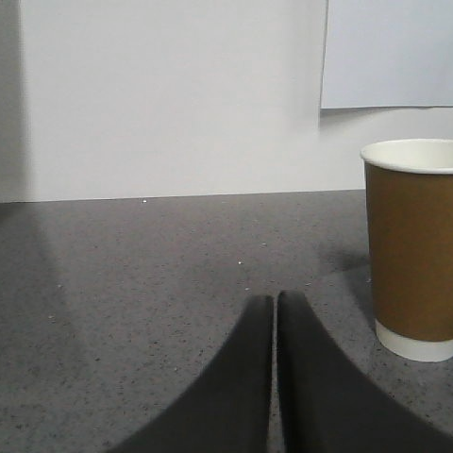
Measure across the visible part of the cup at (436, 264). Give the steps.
Real size ≈ 14.6 cm
Opposite edges: (436, 140), (436, 360)
Apparent size = 360 - 140 = 220 px
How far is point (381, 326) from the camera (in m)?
0.308
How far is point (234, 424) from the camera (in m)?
0.064
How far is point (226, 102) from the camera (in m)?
0.608
